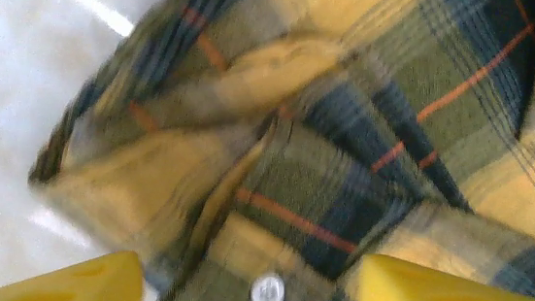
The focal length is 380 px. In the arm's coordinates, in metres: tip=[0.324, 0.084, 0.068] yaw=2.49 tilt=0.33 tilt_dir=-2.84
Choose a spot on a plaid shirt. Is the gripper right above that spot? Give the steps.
Plaid shirt: pixel (342, 97)
Spot straight below the gripper: (228, 210)
Gap right in the picture: about 0.046 m
Gap up in the picture: about 0.037 m
Picture right, in the arm's axes = (cos(yaw), sin(yaw)) = (cos(2.49), sin(2.49)) = (-0.795, 0.606)
Picture up, in the arm's axes = (-sin(yaw), cos(yaw)) = (-0.606, -0.795)
Move = gap right * picture right + gap up * picture up = 0.046 * (-0.795, 0.606) + 0.037 * (-0.606, -0.795) = (-0.059, -0.002) m
New position = tip + move = (0.324, 0.084) + (-0.059, -0.002) = (0.265, 0.082) m
Distance to move = sqrt((-0.059)^2 + (-0.002)^2) = 0.059 m
Lined up (within 0.02 m)? 0.059 >= 0.02, so no
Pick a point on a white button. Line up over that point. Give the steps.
White button: pixel (266, 291)
Spot straight below the gripper: (228, 210)
Gap right in the picture: about 0.013 m
Gap up in the picture: about -0.028 m
Picture right, in the arm's axes = (cos(yaw), sin(yaw)) = (cos(2.49), sin(2.49)) = (-0.795, 0.606)
Picture up, in the arm's axes = (-sin(yaw), cos(yaw)) = (-0.606, -0.795)
Move = gap right * picture right + gap up * picture up = 0.013 * (-0.795, 0.606) + (-0.028) * (-0.606, -0.795) = (0.007, 0.030) m
New position = tip + move = (0.324, 0.084) + (0.007, 0.030) = (0.331, 0.114) m
Distance to move = sqrt(0.007^2 + 0.030^2) = 0.031 m
Lined up to begin with (within 0.02 m)? 0.031 >= 0.02, so no
